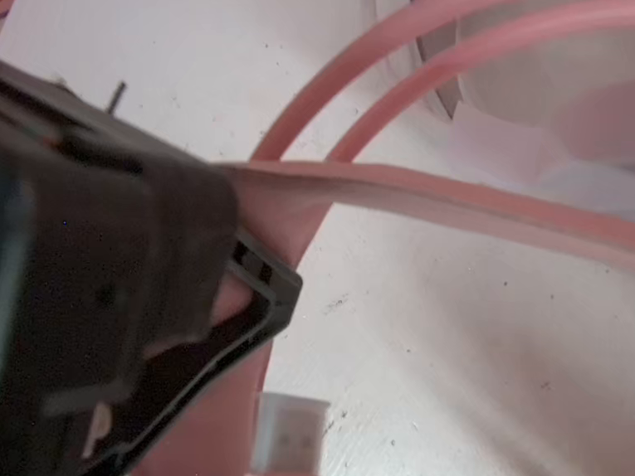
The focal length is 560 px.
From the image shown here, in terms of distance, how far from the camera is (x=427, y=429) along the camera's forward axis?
0.753ft

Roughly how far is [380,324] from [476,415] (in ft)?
0.18

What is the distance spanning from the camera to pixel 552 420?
205 mm

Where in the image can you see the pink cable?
[578, 220]

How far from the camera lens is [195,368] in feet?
0.41

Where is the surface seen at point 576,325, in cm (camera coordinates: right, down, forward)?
(9.9, 3.2, 20.6)

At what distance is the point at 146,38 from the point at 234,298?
0.27 metres

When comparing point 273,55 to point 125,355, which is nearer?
point 125,355

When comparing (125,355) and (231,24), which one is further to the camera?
(231,24)

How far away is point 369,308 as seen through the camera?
25.2cm

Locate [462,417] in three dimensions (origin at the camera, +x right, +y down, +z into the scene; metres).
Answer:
(0.060, 0.069, 0.223)

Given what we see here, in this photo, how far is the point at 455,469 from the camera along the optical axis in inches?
8.70

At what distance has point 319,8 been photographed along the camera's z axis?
0.960 feet

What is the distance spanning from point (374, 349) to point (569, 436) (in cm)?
8.6

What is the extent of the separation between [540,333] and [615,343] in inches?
1.05

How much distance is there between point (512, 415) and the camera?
213mm

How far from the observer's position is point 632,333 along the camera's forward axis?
19.6 cm
